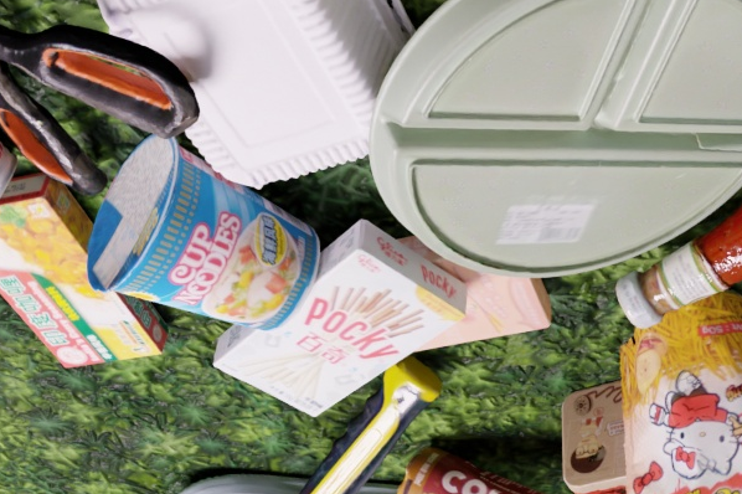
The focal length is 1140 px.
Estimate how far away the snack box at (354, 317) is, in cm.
71.9
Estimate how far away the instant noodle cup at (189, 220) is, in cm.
66.4
